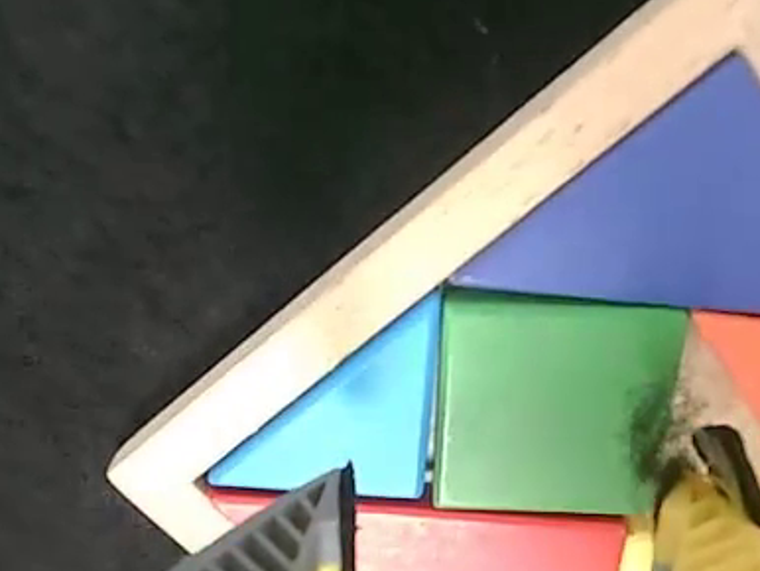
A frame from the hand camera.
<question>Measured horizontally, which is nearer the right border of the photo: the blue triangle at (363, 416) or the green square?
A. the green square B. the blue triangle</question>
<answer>A</answer>
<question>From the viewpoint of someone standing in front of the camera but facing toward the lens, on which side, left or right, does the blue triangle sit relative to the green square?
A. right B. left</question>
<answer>A</answer>
